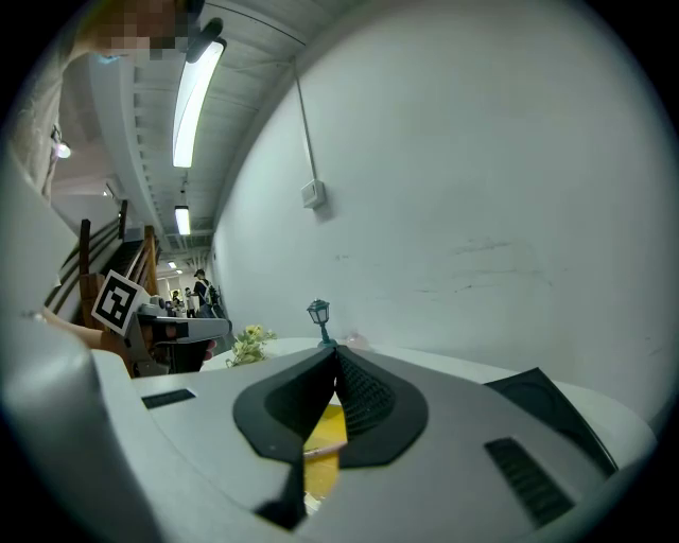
* **the spot at (x=456, y=350) distance from viewpoint:** 0.34 metres
* **farther from viewpoint the spot at (x=244, y=357) vs the spot at (x=243, y=260):** the spot at (x=243, y=260)
* **the spot at (x=242, y=154) z distance from camera:** 1.26 metres
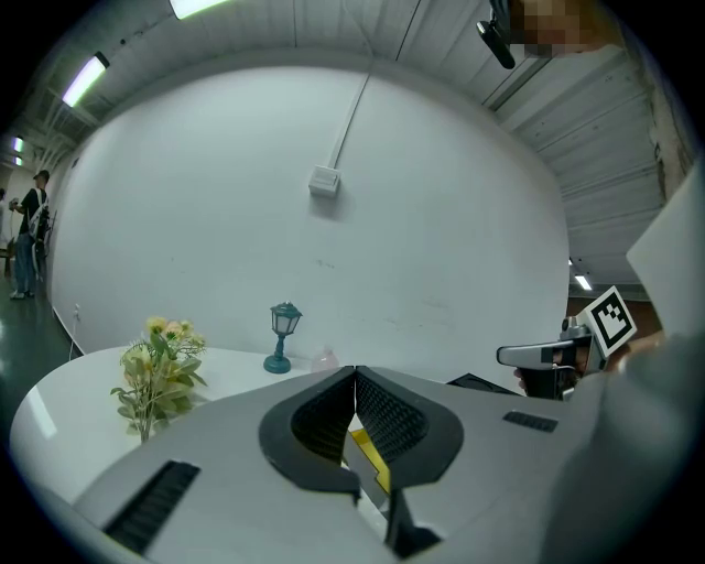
* **the spot at (x=362, y=215) distance from viewpoint:** 0.54 metres
* **the spot at (x=388, y=163) z distance from camera:** 0.55 metres
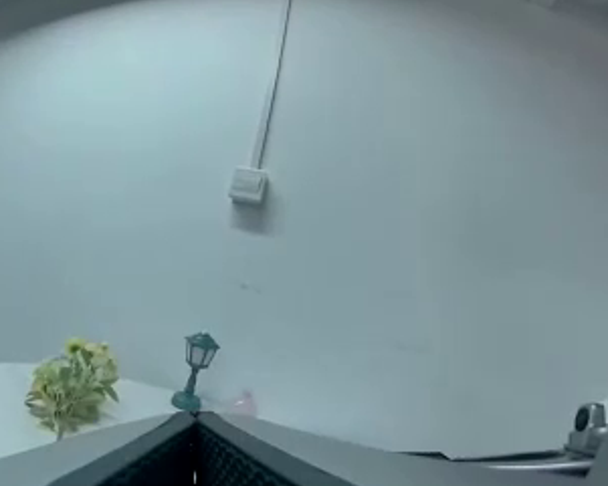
* **the spot at (x=338, y=327) distance from viewpoint:** 0.78 metres
* **the spot at (x=443, y=414) z distance from camera:** 0.74 metres
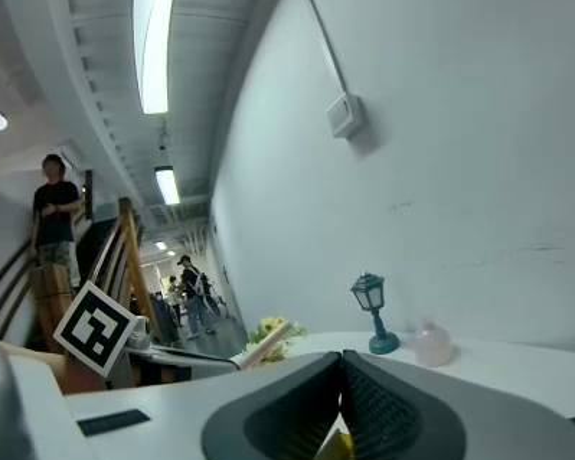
* **the spot at (x=283, y=387) distance from viewpoint:** 0.07 metres
* **the spot at (x=199, y=160) z distance from camera:** 3.06 metres
